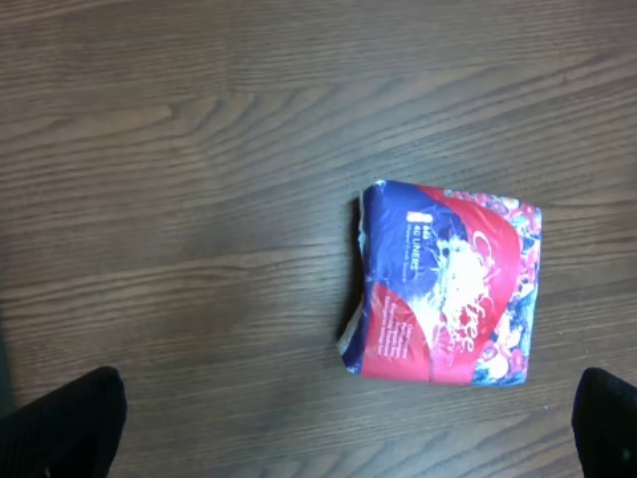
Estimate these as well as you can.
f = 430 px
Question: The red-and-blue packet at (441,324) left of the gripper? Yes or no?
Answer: no

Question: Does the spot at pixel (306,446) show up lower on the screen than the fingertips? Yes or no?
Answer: yes

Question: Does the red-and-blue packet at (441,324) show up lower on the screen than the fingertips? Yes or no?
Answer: no

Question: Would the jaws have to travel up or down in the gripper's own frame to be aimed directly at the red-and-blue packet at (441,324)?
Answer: down

